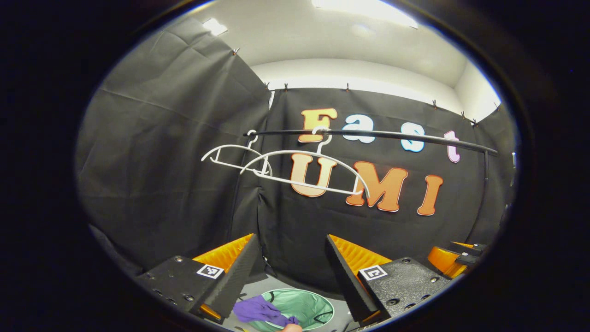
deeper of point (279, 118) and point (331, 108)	Point (279, 118).
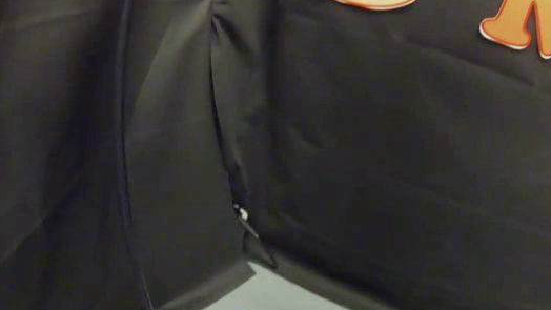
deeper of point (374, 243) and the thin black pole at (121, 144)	Point (374, 243).
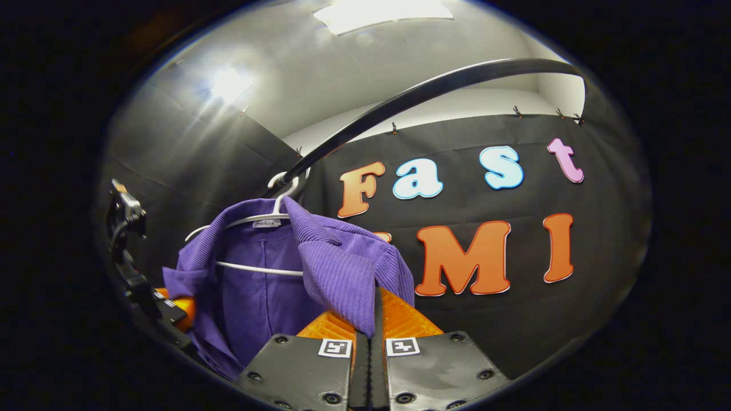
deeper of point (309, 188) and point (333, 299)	Point (309, 188).
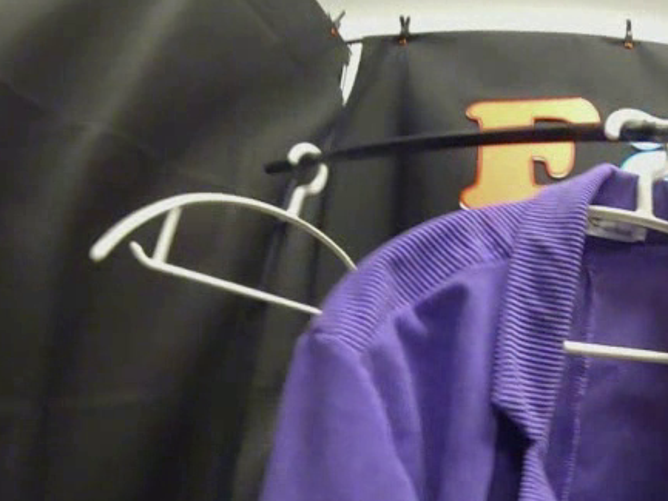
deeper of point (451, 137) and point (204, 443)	Point (204, 443).
